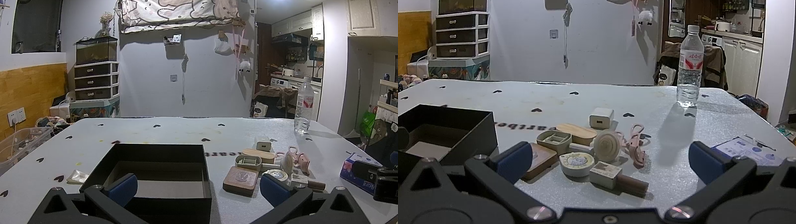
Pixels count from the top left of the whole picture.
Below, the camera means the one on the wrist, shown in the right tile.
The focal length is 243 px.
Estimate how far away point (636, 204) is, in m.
0.293
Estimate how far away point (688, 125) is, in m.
0.537
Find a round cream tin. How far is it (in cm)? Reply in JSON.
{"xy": [576, 163], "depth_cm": 35.7}
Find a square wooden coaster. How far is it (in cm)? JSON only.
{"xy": [540, 160], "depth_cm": 36.1}
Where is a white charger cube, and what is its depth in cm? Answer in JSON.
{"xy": [601, 117], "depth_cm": 51.7}
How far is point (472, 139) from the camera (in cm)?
31.9
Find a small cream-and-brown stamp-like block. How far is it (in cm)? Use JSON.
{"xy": [618, 176], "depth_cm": 32.7}
